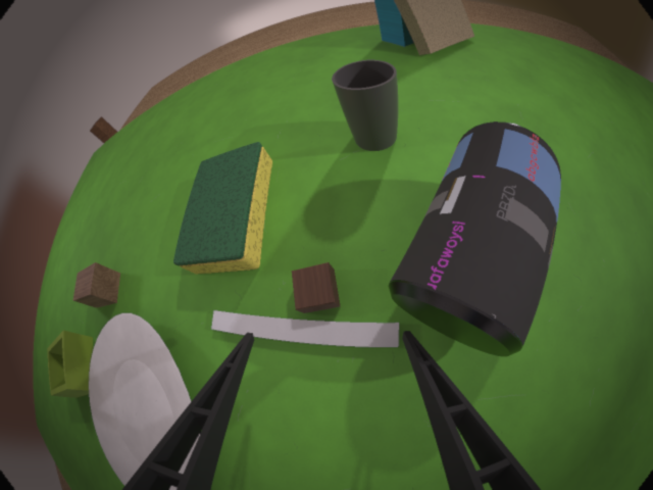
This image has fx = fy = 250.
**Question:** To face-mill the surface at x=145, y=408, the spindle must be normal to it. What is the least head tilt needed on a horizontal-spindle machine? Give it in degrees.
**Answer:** 90

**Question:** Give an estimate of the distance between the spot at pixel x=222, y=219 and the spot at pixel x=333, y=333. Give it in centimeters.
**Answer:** 11.6

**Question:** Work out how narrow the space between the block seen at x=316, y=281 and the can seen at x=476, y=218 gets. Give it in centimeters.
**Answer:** 3.5

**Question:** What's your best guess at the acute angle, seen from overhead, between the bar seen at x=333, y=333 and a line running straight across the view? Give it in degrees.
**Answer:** 4

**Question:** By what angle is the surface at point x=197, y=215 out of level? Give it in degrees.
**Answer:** 0

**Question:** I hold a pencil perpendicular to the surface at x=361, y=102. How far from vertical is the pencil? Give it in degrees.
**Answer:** 88

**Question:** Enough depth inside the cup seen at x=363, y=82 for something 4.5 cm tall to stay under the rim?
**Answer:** yes

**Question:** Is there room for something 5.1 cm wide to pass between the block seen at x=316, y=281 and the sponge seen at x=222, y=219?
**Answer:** no

